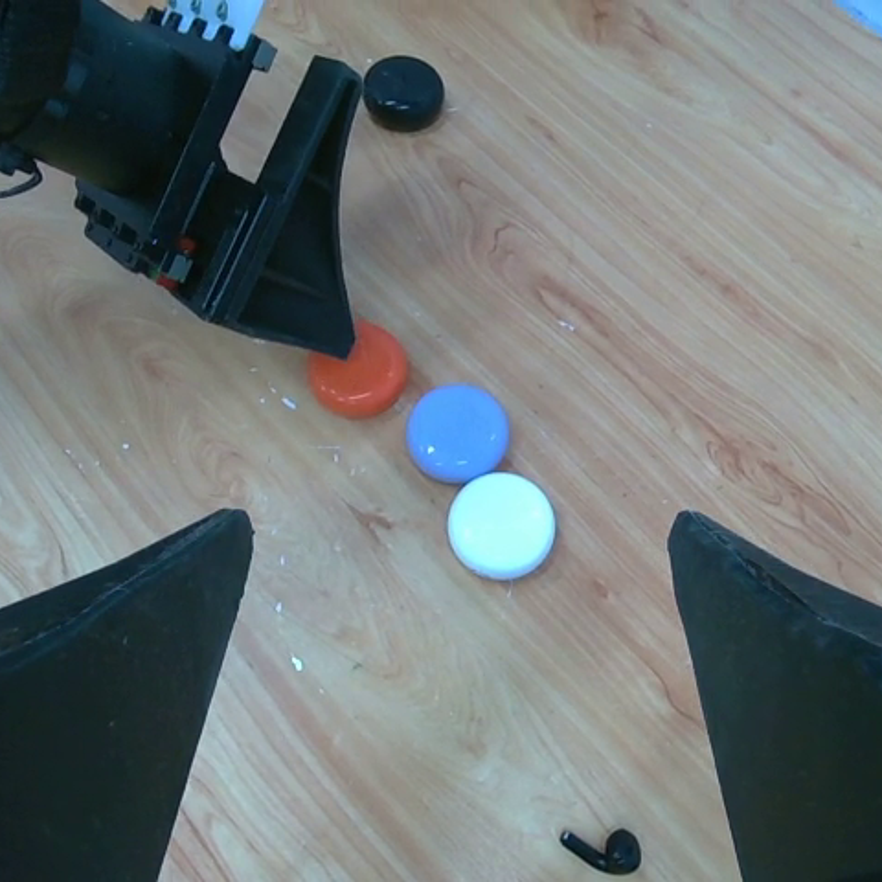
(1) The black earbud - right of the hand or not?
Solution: yes
